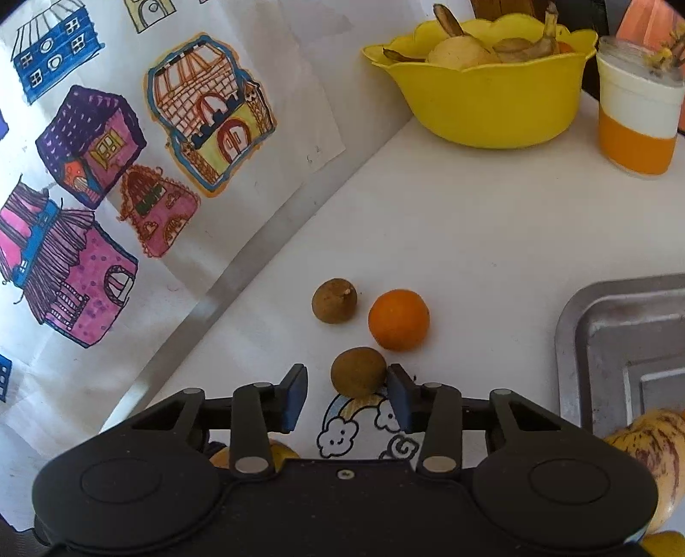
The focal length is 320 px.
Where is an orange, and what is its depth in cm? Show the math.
Position in the image: (398, 318)
Opposite edges: (399, 289), (399, 351)
Size in pixels = 351 - 289 = 62 px
Real size ≈ 3.2 cm
Depth = focal length × real size / size in pixels = 320 × 3.2 / 62 = 16.5 cm
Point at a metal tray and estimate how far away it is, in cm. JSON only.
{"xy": [619, 341], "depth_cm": 12.4}
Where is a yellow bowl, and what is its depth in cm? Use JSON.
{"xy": [524, 103], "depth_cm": 17.4}
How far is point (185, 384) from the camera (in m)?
0.208
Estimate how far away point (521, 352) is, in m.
0.149
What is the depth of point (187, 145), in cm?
16.8
